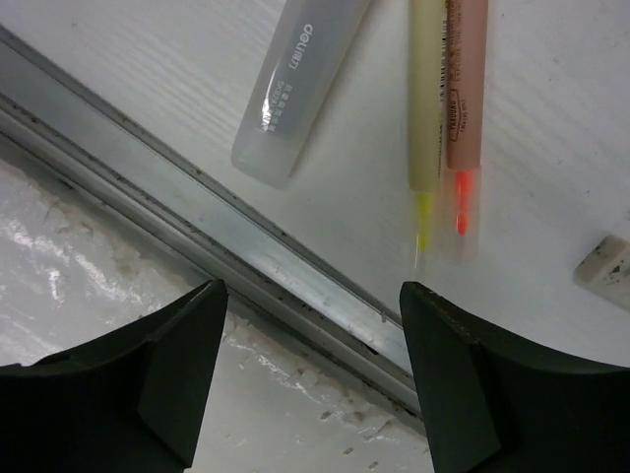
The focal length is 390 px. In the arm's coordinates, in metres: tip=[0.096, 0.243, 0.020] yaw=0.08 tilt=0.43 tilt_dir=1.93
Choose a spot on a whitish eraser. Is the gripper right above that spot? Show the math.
Whitish eraser: pixel (602, 273)
Spot straight below the gripper: (318, 259)
Error right in the image ≈ 0.109 m
Error up in the image ≈ 0.007 m (measured in the arm's xy plane; from this camera angle, the point appears below the landing spot)
Image right, in the arm's axes = (cos(yaw), sin(yaw)) = (cos(0.08), sin(0.08)) = (0.997, 0.080)
Image up, in the arm's axes = (-sin(yaw), cos(yaw)) = (-0.080, 0.997)
Move = error right × image right + error up × image up = 0.109 × (0.997, 0.080) + 0.007 × (-0.080, 0.997) = (0.108, 0.016) m
New position = tip + move = (0.096, 0.243) + (0.108, 0.016) = (0.204, 0.259) m
Distance to move = √(0.108² + 0.016²) = 0.109 m
Lined up (within 0.02 m)? 0.109 ≥ 0.02, so no
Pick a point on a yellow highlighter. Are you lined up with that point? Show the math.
Yellow highlighter: pixel (427, 27)
Spot straight below the gripper: (318, 259)
Error right in the image ≈ 0.036 m
Error up in the image ≈ 0.089 m
Image right, in the arm's axes = (cos(yaw), sin(yaw)) = (cos(0.08), sin(0.08)) = (0.997, 0.080)
Image up, in the arm's axes = (-sin(yaw), cos(yaw)) = (-0.080, 0.997)
Move = error right × image right + error up × image up = 0.036 × (0.997, 0.080) + 0.089 × (-0.080, 0.997) = (0.029, 0.092) m
New position = tip + move = (0.096, 0.243) + (0.029, 0.092) = (0.125, 0.335) m
Distance to move = √(0.029² + 0.092²) = 0.096 m
Lined up (within 0.02 m)? 0.096 ≥ 0.02, so no
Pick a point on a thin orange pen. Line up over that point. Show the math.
Thin orange pen: pixel (467, 138)
Spot straight below the gripper: (318, 259)
Error right in the image ≈ 0.054 m
Error up in the image ≈ 0.055 m
Image right, in the arm's axes = (cos(yaw), sin(yaw)) = (cos(0.08), sin(0.08)) = (0.997, 0.080)
Image up, in the arm's axes = (-sin(yaw), cos(yaw)) = (-0.080, 0.997)
Move = error right × image right + error up × image up = 0.054 × (0.997, 0.080) + 0.055 × (-0.080, 0.997) = (0.049, 0.059) m
New position = tip + move = (0.096, 0.243) + (0.049, 0.059) = (0.145, 0.302) m
Distance to move = √(0.049² + 0.059²) = 0.077 m
Already lined up (within 0.02 m)? 0.077 ≥ 0.02, so no
